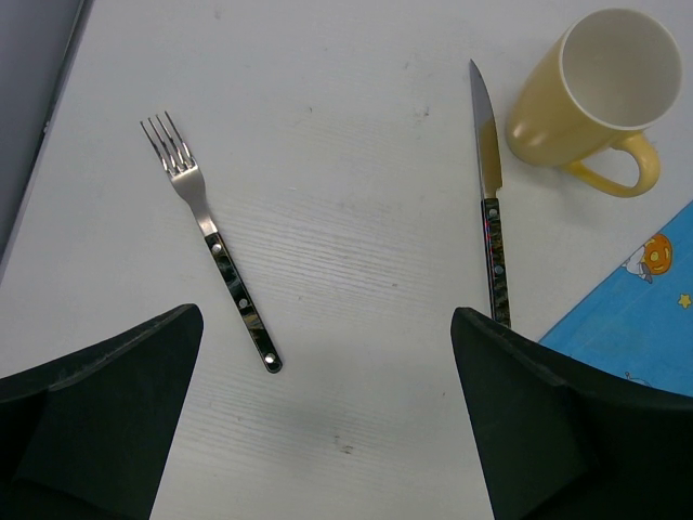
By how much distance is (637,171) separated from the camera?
13.95 inches

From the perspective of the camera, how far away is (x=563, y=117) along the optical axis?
26.2 cm

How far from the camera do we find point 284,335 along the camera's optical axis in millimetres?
325

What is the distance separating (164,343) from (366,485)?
25.4 centimetres

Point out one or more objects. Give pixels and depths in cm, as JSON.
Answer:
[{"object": "dark handle", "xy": [211, 249], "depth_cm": 32.0}]

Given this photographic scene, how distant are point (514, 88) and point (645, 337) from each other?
232 millimetres

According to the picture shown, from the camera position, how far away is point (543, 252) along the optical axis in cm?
34.3

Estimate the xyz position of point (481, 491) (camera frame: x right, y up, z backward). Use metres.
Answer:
(0.106, -0.172, -0.321)

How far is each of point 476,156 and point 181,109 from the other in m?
0.24

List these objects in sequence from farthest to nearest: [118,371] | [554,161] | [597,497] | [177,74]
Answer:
[177,74]
[554,161]
[118,371]
[597,497]

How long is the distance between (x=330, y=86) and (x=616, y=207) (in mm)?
259

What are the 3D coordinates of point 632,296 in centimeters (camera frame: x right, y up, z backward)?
(23.8, -2.4, -34.3)

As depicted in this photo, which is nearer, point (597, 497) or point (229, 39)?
point (597, 497)

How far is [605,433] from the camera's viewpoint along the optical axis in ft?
0.21

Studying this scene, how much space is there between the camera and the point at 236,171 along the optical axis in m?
0.34

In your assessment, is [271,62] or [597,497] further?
[271,62]

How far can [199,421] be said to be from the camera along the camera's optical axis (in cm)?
31.6

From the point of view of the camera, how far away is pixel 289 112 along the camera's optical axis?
34.3 cm
